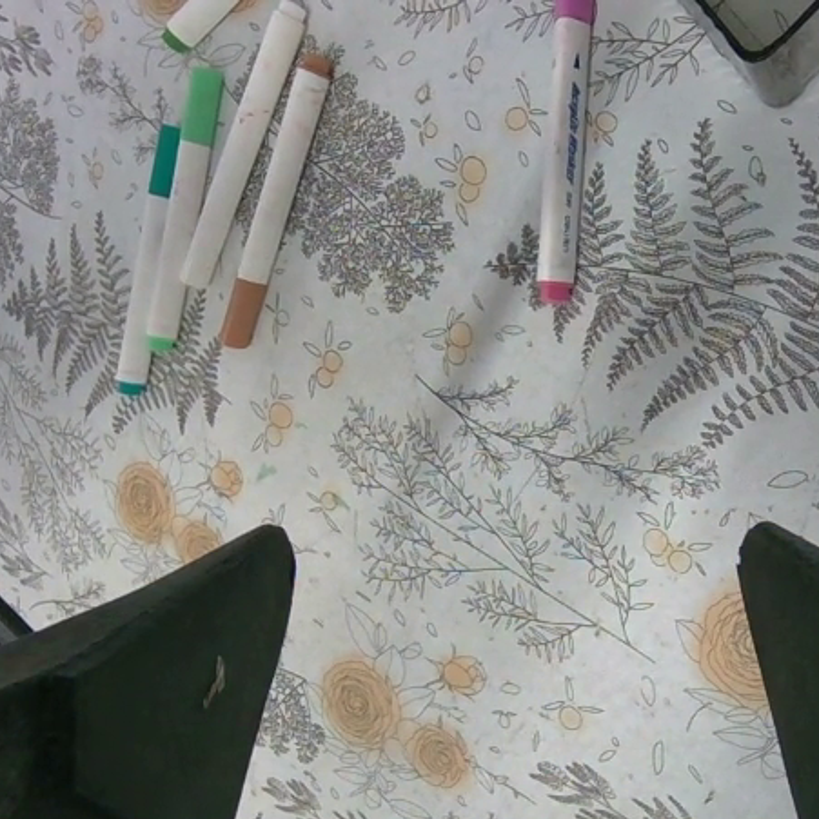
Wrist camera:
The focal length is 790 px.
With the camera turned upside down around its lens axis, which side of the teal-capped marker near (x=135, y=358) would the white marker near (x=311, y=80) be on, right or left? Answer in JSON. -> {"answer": "left"}
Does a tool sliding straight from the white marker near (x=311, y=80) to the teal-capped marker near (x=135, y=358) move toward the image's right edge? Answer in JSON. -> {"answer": "no"}
